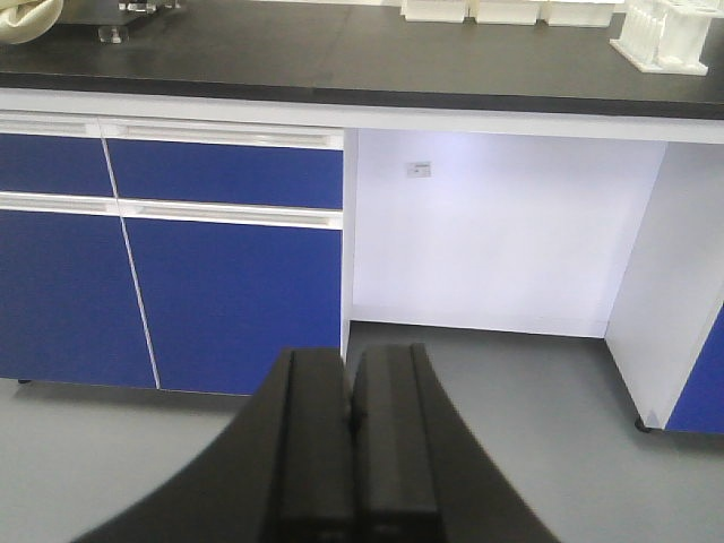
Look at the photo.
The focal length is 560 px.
Question: What is the direct line distance between the spot at (44, 363) and the spot at (552, 453), in meters? No need to be exact.
Answer: 1.07 m.

Question: distance from the spot at (350, 350) to the spot at (230, 40), in meters? No need to be exact.
Answer: 0.76 m.

Question: What's the front-to-back distance from the spot at (177, 128) to the spot at (230, 40), relative to the camera, in meters? No need to be exact.
Answer: 0.16 m.

Question: I want to know how far the spot at (520, 194) is from the camera. Report lengths in meters. No need to be exact.
Answer: 1.24 m.

